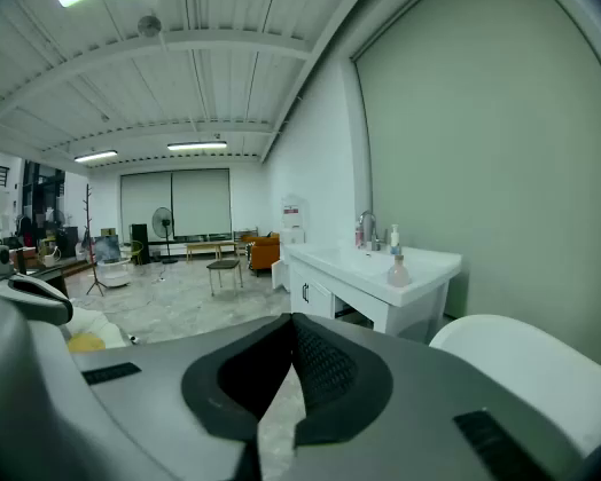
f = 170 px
Prompt: Which is nearer in depth, the surface at (168, 101) or the bottle seen at (397, 273)?
Response: bottle seen at (397, 273)

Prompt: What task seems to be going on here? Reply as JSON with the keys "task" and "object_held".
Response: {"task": "unclear; the gripper is near a washbasin and may be moving through the room", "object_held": null}

Prompt: Distance of the surface at (380, 206) from the lens? (in inches) Digits only.
Response: 50.9

Prompt: How far apart are the surface at (406, 247) and the surface at (380, 206) in real space, point to point? (in inches) Digits only.
Response: 19.2

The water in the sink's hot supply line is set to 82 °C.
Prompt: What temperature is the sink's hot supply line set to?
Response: 82 °C

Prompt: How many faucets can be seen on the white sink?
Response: One faucet

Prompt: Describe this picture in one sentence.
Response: A wide-angle view from a gripper shows a large, bright room with a white sink cabinet on the right, a pale curved tub-like object beside it, and chairs, a fan and other furniture in the background.

Prompt: Distance, the surface at (318, 292) to the bottle seen at (397, 273)? (in inches) Digits only.
Response: 19.9

